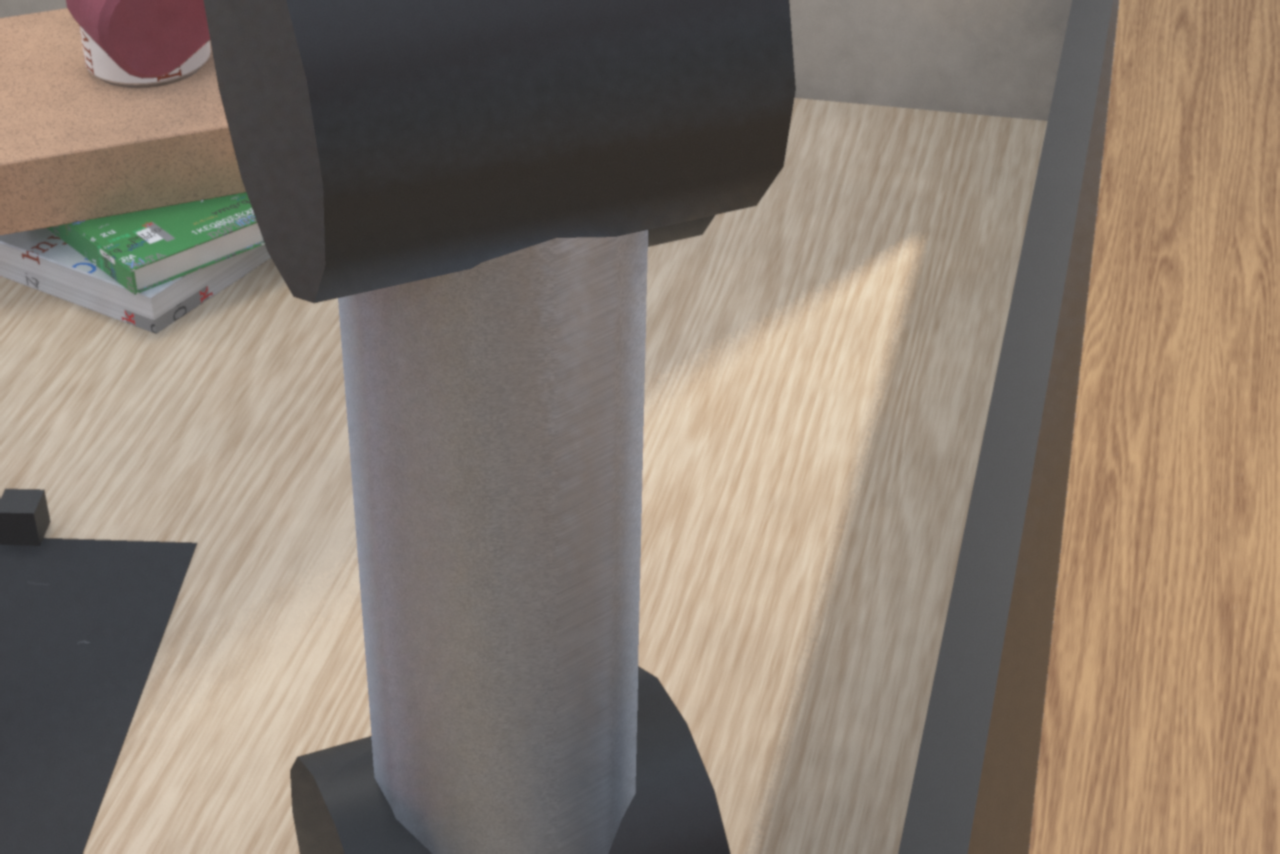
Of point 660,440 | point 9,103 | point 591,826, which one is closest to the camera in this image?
point 591,826

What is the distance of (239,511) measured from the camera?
107.0cm

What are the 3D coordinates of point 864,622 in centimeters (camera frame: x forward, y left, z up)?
(99.9, -9.4, -8.2)

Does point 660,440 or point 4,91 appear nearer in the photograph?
point 660,440

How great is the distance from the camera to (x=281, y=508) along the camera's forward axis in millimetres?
1072

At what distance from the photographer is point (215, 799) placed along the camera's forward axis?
3.005 ft

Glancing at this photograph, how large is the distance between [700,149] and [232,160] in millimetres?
719

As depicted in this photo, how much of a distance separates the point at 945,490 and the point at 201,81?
462mm

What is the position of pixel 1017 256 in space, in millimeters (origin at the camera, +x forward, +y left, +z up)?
(1246, -197, 89)

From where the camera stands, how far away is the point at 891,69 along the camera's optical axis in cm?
137.7

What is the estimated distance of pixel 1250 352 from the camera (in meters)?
2.560

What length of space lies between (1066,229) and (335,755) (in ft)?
1.416

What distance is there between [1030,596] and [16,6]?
804mm

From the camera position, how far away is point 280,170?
548mm

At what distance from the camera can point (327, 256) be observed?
52.4 centimetres

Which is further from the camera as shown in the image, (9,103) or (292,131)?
(9,103)

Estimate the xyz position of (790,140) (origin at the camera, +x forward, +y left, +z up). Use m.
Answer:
(1.357, -0.086, 0.163)

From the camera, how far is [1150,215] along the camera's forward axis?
2.809 metres

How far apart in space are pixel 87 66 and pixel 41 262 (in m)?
0.115

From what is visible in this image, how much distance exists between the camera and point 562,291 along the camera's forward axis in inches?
22.37

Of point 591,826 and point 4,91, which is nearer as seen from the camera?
point 591,826

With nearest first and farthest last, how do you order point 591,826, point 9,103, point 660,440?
point 591,826
point 660,440
point 9,103

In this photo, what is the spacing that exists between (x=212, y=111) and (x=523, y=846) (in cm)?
63.9
